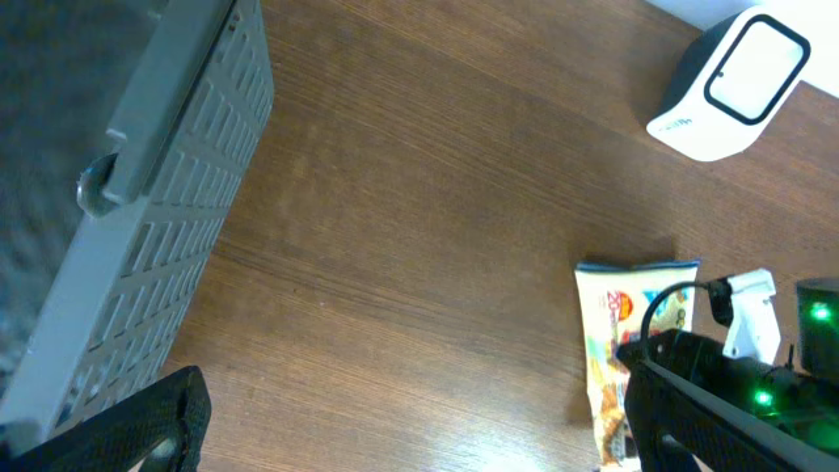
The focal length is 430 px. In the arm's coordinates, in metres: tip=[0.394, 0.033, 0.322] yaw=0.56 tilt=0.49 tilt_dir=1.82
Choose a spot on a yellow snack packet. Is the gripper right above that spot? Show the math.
Yellow snack packet: pixel (619, 290)
Where the gripper would land: (367, 274)
Gap right in the image ≈ 0.267 m
Gap up in the image ≈ -0.018 m
Image right, in the arm's axes = (cos(yaw), sin(yaw)) = (cos(0.56), sin(0.56)) = (0.847, 0.531)
Image up, in the arm's axes = (-sin(yaw), cos(yaw)) = (-0.531, 0.847)
Move = gap right × image right + gap up × image up = 0.267 × (0.847, 0.531) + (-0.018) × (-0.531, 0.847) = (0.236, 0.127) m
Goal = tip + move = (0.394, 0.033) + (0.236, 0.127) = (0.630, 0.160) m
Length of the move = √(0.236² + 0.127²) = 0.268 m
Lined up (within 0.02 m)? 0.268 ≥ 0.02, so no
